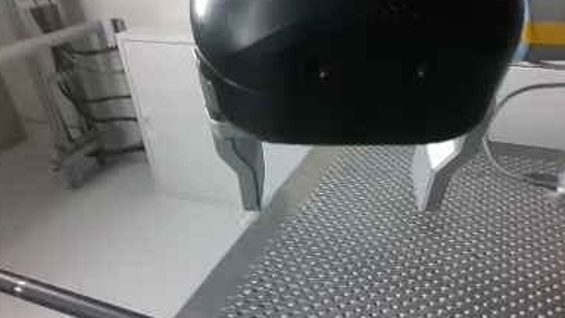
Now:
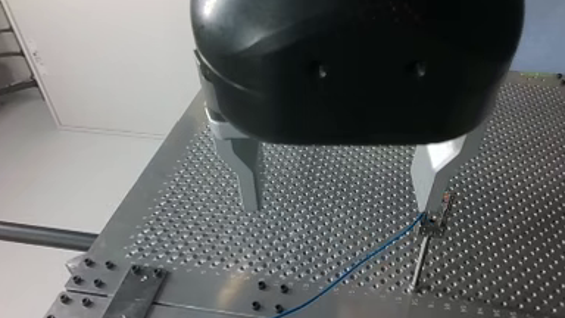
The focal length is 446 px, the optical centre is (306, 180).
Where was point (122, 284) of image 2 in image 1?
out of view
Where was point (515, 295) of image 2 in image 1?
out of view
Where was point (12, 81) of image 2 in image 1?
[124, 144]
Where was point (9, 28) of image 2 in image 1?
[128, 95]
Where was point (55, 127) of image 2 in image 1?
[155, 191]
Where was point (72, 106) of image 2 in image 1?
[173, 171]
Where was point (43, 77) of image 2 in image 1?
[150, 141]
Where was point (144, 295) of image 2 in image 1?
out of view
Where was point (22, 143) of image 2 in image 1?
[122, 203]
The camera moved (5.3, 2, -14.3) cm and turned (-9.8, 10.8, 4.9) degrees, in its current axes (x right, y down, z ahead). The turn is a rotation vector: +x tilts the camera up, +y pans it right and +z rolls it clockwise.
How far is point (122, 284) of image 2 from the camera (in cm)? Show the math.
Match in image 1: out of view, so can't triangulate
Depth by eye ≈ 58.3 cm
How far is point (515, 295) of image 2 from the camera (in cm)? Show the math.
Match in image 1: out of view, so can't triangulate
Depth by eye ≈ 57.5 cm
